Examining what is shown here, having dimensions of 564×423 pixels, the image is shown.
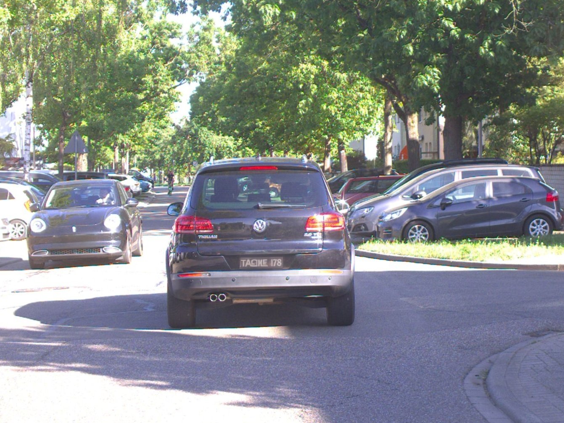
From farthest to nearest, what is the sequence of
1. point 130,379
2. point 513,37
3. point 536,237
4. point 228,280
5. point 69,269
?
point 513,37 → point 536,237 → point 69,269 → point 228,280 → point 130,379

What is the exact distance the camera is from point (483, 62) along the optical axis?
1564 inches

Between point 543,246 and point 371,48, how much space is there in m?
13.7

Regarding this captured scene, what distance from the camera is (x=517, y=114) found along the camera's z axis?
47.1 meters

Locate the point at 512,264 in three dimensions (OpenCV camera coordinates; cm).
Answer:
(383, 88, 2392)

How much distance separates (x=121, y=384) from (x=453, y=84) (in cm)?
2742

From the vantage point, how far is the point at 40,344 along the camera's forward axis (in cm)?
1311

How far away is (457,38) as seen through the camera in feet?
116

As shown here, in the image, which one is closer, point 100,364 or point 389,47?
point 100,364

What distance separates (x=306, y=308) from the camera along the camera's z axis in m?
13.7

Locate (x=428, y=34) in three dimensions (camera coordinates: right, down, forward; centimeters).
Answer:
(396, -477, 3896)

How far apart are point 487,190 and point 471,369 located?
760 inches

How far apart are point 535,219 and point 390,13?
13.7 meters

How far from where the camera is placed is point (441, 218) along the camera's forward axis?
99.8 feet

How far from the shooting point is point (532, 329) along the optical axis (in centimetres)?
1403

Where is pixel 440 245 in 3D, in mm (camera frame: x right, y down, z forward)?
(3147, 673, 28529)

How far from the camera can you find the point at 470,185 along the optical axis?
101ft

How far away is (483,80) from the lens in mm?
36932

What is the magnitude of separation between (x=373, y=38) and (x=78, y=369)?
95.5ft

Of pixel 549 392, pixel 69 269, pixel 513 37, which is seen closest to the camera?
pixel 549 392

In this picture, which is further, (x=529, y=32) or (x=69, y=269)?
(x=529, y=32)

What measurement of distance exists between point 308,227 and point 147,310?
379 centimetres

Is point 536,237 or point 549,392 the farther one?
point 536,237
